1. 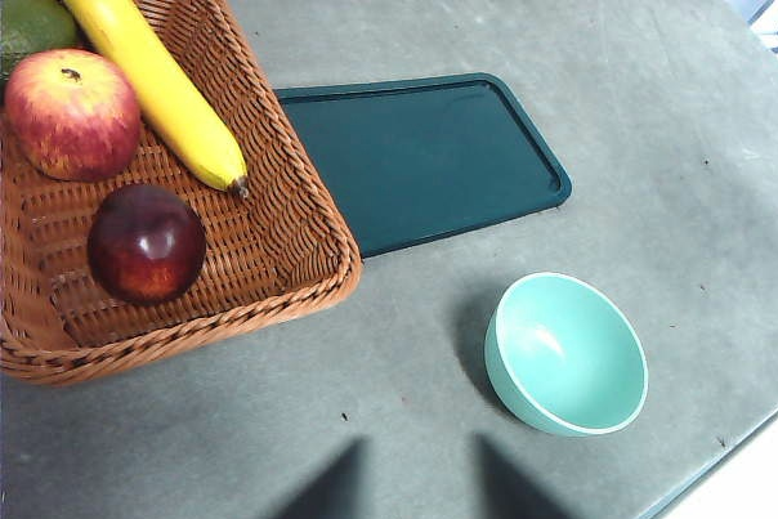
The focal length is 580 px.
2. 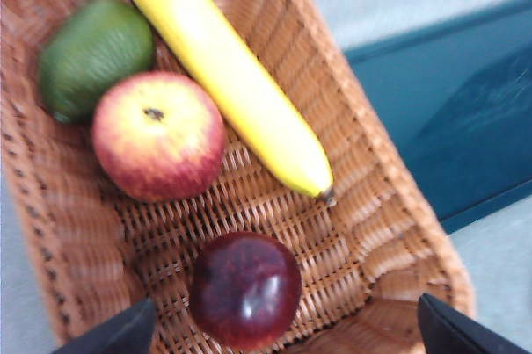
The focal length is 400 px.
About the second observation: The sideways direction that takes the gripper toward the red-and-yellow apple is left.
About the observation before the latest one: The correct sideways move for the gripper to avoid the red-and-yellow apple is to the right.
